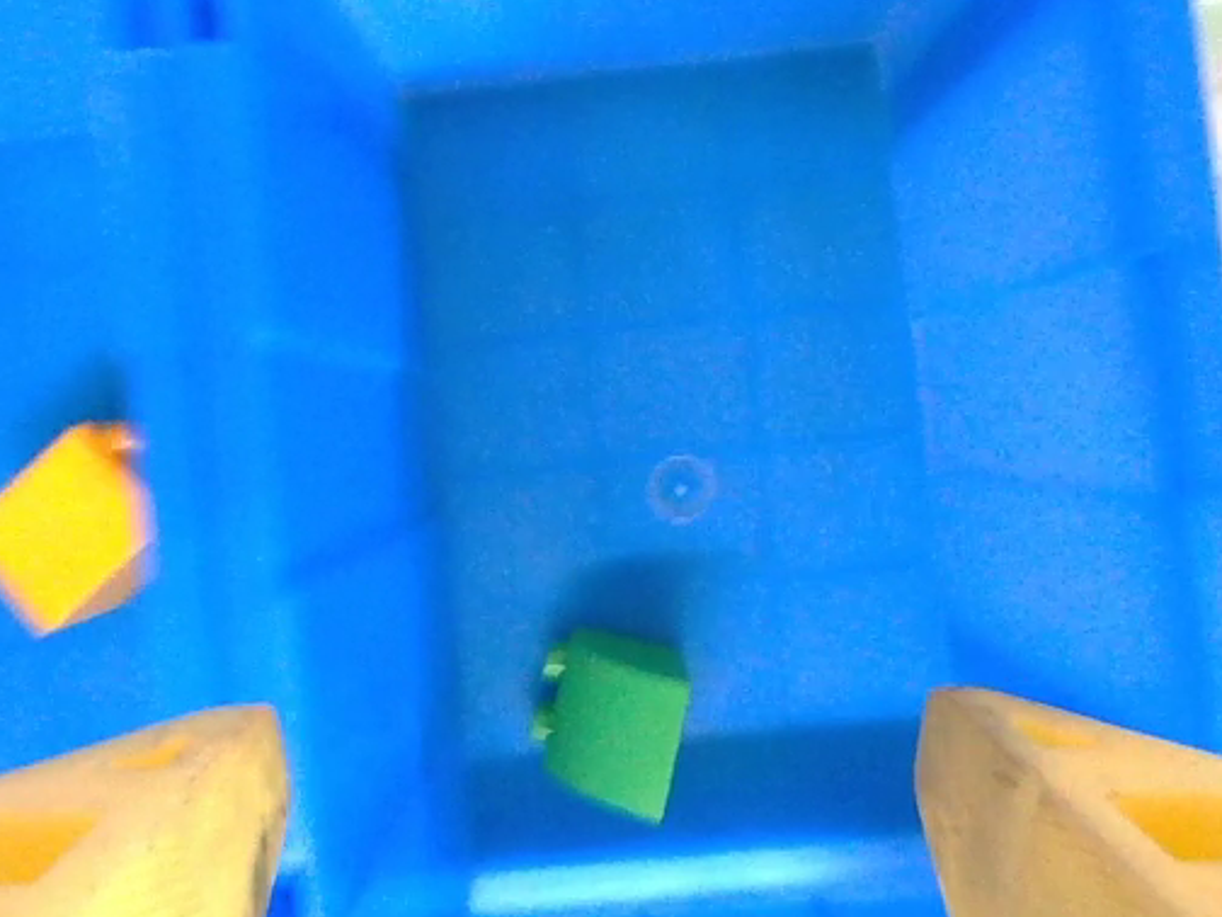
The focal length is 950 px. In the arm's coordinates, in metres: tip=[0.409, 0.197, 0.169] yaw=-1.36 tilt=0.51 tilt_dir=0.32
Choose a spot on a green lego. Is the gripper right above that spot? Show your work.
Green lego: pixel (612, 728)
Spot straight below the gripper: (633, 558)
Gap right in the picture ≈ -0.005 m
Gap up in the picture ≈ -0.035 m
Picture right, in the arm's axes = (cos(yaw), sin(yaw)) = (cos(-1.36), sin(-1.36)) = (0.209, -0.978)
Picture up, in the arm's axes = (-sin(yaw), cos(yaw)) = (0.978, 0.209)
Move = gap right * picture right + gap up * picture up = -0.005 * (0.209, -0.978) + (-0.035) * (0.978, 0.209) = (-0.035, -0.002) m
Goal = tip + move = (0.409, 0.197) + (-0.035, -0.002) = (0.374, 0.195) m
Distance to move = sqrt((-0.035)^2 + (-0.002)^2) = 0.035 m
Lined up (within 0.02 m)? 0.035 >= 0.02, so no
